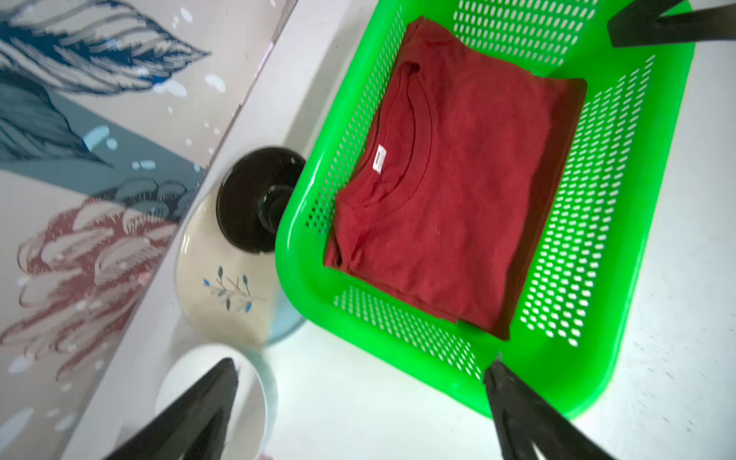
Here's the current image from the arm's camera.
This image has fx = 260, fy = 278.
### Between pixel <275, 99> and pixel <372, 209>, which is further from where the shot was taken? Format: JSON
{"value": "pixel <275, 99>"}

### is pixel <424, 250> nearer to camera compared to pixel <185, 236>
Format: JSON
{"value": true}

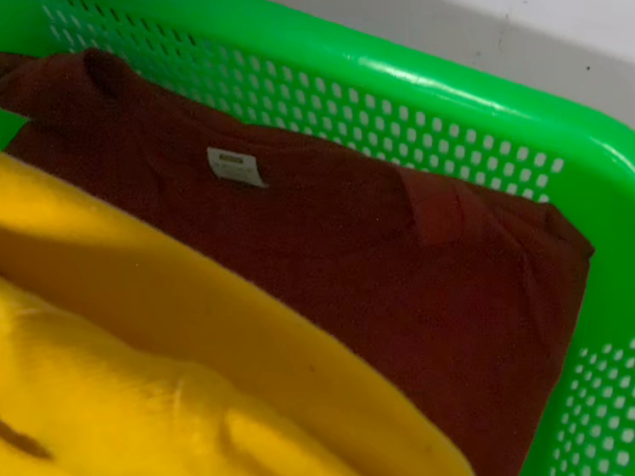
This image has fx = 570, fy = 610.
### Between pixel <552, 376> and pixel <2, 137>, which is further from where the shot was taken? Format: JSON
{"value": "pixel <2, 137>"}

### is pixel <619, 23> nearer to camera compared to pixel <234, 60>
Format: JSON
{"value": false}

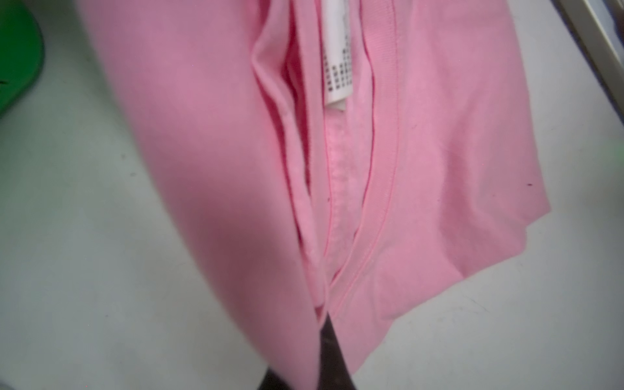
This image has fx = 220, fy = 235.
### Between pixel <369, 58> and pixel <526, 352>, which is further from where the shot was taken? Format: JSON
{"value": "pixel <526, 352>"}

